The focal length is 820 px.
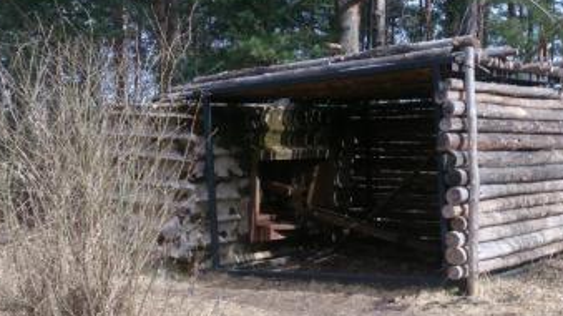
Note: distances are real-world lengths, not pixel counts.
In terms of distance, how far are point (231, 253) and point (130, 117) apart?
5.11m

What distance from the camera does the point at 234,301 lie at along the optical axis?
26.5ft

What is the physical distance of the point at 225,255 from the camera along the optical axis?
10.4 m

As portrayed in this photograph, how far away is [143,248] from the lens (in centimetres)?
535

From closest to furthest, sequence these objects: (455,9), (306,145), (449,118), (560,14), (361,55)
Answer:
(449,118) < (361,55) < (306,145) < (560,14) < (455,9)

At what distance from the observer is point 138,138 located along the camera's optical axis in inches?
224

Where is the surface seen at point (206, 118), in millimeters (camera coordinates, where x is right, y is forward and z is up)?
(-872, 9661, 453)

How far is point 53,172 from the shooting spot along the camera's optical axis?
5011 millimetres

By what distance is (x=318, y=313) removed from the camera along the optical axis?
752cm

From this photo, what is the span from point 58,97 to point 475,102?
4391mm

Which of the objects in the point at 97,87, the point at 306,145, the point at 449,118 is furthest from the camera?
the point at 306,145

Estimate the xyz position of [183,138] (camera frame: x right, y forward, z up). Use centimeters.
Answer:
(-113, 950, 22)

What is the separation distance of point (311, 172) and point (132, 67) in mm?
6066

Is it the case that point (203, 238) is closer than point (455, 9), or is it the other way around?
point (203, 238)

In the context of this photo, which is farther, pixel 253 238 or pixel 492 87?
pixel 253 238

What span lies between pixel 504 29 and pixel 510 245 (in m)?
8.12

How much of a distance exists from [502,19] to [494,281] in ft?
31.9

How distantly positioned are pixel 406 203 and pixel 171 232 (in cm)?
386

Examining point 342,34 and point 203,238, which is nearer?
point 203,238

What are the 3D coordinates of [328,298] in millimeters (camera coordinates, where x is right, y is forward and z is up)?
(468, 8172, -1414)

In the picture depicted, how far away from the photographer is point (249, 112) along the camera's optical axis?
34.6ft

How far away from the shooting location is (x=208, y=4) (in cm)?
1609

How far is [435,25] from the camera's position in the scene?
78.9 ft
